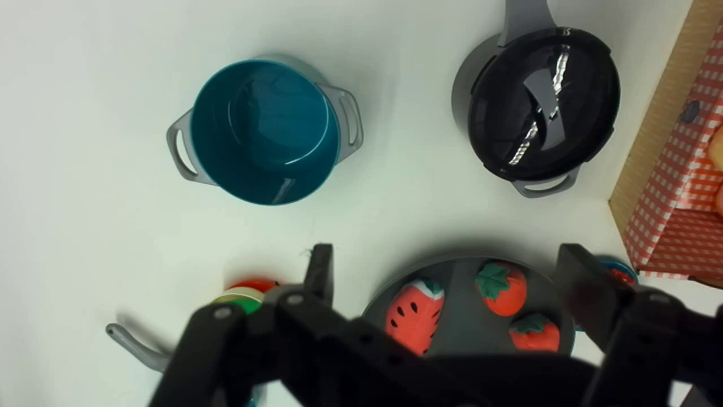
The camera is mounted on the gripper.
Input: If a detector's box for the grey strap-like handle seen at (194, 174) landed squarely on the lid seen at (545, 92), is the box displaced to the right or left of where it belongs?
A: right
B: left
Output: A
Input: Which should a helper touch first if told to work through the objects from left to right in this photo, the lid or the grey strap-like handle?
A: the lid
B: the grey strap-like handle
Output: B
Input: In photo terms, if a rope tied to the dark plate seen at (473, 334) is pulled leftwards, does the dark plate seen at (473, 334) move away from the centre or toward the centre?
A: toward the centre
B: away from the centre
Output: A
